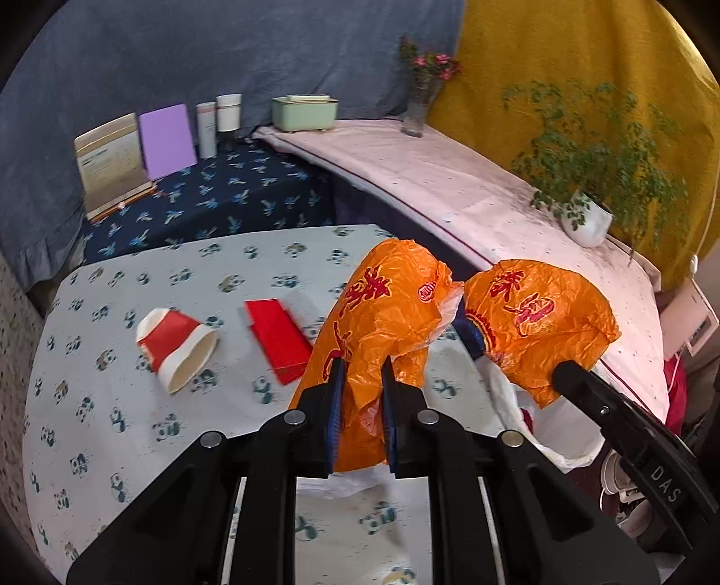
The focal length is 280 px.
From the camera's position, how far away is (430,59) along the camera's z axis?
72.3 centimetres

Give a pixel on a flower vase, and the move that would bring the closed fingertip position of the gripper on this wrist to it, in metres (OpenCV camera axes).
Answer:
[418, 107], offset (0.230, -0.777, 0.790)

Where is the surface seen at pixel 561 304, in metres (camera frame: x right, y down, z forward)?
(0.134, 0.008, 0.151)

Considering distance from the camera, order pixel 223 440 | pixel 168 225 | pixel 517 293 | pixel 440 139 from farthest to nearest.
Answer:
1. pixel 440 139
2. pixel 168 225
3. pixel 517 293
4. pixel 223 440

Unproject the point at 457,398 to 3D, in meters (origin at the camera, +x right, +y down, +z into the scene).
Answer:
(0.113, 0.125, 0.295)

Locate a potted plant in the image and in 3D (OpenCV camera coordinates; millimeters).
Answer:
(590, 221), at (622, -193, 544)

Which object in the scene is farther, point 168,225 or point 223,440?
point 168,225

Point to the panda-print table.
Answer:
[112,405]

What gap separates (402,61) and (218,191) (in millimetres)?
932

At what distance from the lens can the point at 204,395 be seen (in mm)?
248

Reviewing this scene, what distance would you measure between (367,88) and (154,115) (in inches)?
32.35

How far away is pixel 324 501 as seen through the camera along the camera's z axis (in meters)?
0.201

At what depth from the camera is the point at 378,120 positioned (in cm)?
105.5

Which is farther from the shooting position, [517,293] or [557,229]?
[557,229]

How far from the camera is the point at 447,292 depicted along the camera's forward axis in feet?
0.484

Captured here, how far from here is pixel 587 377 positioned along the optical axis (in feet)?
0.343

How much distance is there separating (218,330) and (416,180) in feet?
1.812

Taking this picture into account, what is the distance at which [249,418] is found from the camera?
0.244m

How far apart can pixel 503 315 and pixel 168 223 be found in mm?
621

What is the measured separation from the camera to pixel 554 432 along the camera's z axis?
1.234 feet
